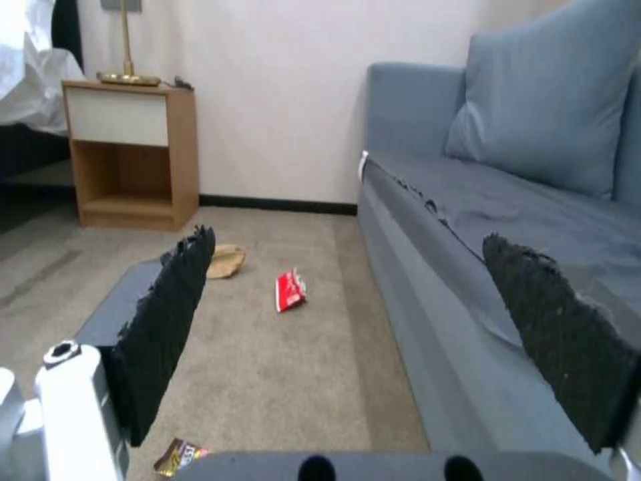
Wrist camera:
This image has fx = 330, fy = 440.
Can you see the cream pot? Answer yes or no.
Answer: No.
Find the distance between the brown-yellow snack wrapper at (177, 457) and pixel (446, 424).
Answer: ~457 mm.
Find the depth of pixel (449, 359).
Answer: ~512 mm.
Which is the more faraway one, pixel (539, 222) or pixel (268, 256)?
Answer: Pixel (268, 256).
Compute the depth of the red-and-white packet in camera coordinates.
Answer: ~1016 mm.
